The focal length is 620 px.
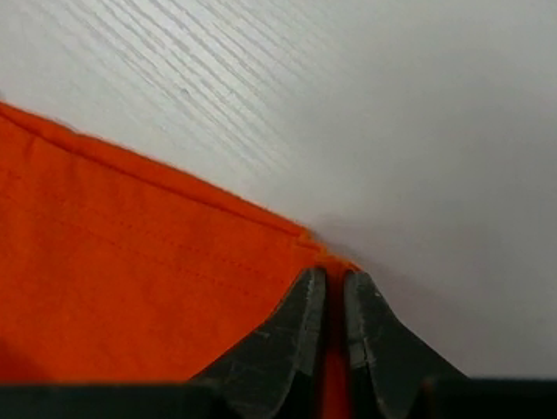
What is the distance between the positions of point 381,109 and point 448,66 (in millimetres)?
22

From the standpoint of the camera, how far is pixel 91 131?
175 millimetres

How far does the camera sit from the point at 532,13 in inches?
6.41

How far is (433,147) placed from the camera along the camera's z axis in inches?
6.68

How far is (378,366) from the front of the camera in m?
0.086

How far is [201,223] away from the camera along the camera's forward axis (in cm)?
17.3

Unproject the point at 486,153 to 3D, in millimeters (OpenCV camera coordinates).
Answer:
(59, -16, 169)

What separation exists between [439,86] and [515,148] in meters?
0.028

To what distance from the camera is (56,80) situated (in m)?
0.173

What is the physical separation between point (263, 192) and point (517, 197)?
7.2 cm

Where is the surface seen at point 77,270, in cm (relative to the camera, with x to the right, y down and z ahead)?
(-5.6, 1.7, 17.7)

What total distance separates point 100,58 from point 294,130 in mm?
57

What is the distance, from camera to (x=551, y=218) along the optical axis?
17.1 cm

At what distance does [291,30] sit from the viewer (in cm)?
16.8

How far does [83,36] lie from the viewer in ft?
0.562

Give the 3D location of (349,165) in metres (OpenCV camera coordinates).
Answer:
(0.020, -0.012, 0.172)

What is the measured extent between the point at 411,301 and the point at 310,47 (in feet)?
0.255

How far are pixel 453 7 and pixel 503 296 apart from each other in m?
0.084
